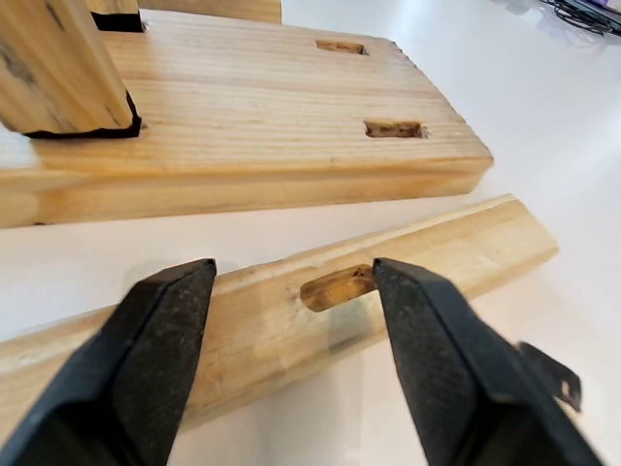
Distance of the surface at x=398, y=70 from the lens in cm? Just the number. 20.6
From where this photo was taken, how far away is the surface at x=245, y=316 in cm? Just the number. 10.4
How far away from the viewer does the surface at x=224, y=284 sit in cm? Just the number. 10.9
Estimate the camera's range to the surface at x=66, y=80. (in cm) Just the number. 10.1
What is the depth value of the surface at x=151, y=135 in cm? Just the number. 13.0
